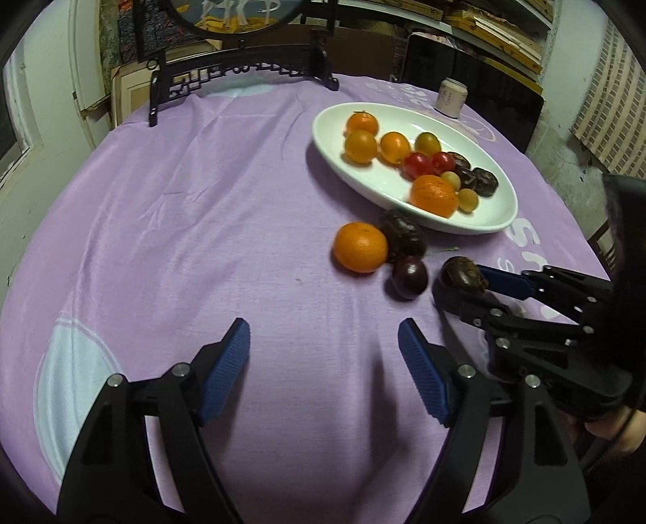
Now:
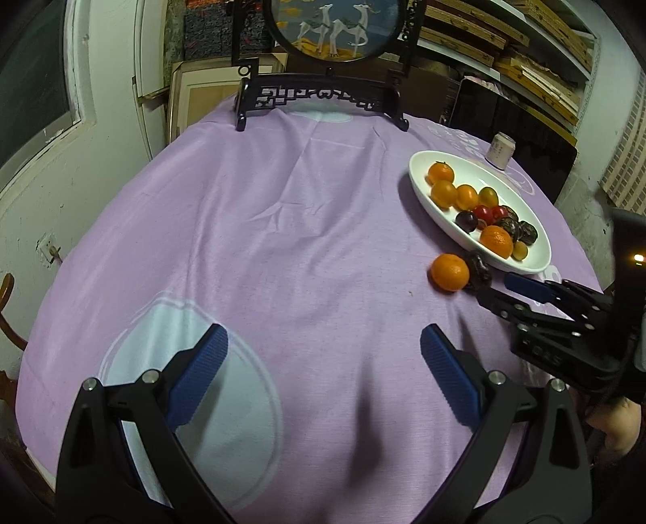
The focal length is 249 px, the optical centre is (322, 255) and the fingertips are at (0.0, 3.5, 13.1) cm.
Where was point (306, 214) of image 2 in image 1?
[186, 202]
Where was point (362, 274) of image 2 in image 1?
[237, 263]
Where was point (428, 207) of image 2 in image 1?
[333, 165]
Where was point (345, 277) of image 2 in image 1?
[215, 270]
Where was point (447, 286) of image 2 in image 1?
[353, 265]
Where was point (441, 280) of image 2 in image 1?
[345, 258]
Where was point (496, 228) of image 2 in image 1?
[431, 177]
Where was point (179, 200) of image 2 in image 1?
[88, 211]
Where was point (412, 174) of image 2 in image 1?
[316, 129]
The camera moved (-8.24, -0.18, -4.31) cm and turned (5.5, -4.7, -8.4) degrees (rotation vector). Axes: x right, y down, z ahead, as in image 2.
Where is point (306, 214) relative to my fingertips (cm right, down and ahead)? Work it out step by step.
Match in image 1: (186, 202)
Lens distortion: too large to triangulate
Estimated depth ≈ 25.4 cm
Right of the camera = (x − centre x) × depth ÷ focal length = (306 − 322) × 25.4 ÷ 249 = -1.6 cm
Down from the camera = (y − centre y) × depth ÷ focal length = (214 − 255) × 25.4 ÷ 249 = -4.2 cm
From the fingertips = (right, down, depth) − fingertips = (-1.6, -4.2, 25.4) − (0.0, 3.5, 13.1) = (-1.6, -7.7, 12.3) cm
If I closed now, would that point be between the fingertips? no
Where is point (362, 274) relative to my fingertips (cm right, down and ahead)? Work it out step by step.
Match in image 1: (237, 263)
Lens distortion: small
Without the rotation = (237, 263) rotated by (-5.5, 4.7, 8.4) degrees = (257, 276)
Shift in x = 257 − 362 = -105 px
Pixels from centre = 257 − 322 = -65 px
Depth = (focal length × move right − pixels from centre × move ahead) ÷ shift = (249 × (-8.24) − (-65) × (-4.31)) ÷ (-105) = (-2051.76 − 280.15) ÷ (-105) = -2331.91 ÷ (-105) = 22.2 cm
Right of the camera = (x − centre x) × depth ÷ focal length = (362 − 322) × 22.2 ÷ 249 = 3.6 cm
Down from the camera = (y − centre y) × depth ÷ focal length = (274 − 255) × 22.2 ÷ 249 = 1.7 cm
From the fingertips = (right, down, depth) − fingertips = (3.6, 1.7, 22.2) − (0.0, 3.5, 13.1) = (3.6, -1.8, 9.1) cm
If I closed now, would that point be between the fingertips? no
